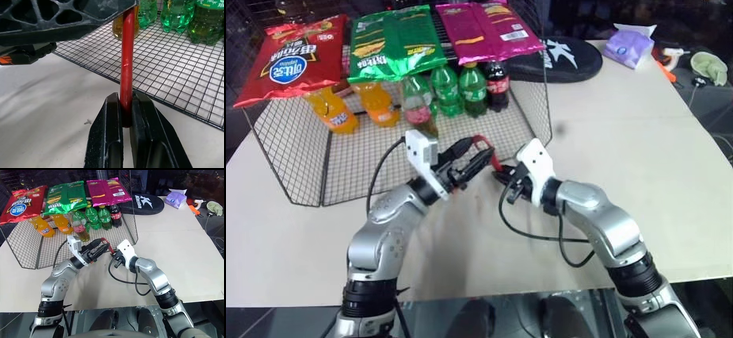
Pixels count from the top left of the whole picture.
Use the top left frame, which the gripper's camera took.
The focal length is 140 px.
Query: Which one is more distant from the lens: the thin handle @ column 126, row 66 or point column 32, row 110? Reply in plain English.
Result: Point column 32, row 110 is farther.
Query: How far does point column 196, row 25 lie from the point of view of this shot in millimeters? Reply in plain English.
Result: The camera is 236 mm from point column 196, row 25.
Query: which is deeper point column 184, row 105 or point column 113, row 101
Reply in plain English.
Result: Point column 184, row 105 sits farther back.
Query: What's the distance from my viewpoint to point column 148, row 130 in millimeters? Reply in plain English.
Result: 61 mm or so.
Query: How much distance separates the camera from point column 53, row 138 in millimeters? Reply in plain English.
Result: 155 mm, roughly.
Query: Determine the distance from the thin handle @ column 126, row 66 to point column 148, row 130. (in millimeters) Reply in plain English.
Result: Somewhere around 36 mm.
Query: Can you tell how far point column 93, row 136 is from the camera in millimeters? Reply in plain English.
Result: The depth is 61 mm.
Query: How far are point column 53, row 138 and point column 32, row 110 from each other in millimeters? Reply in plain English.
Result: I'd say 56 mm.
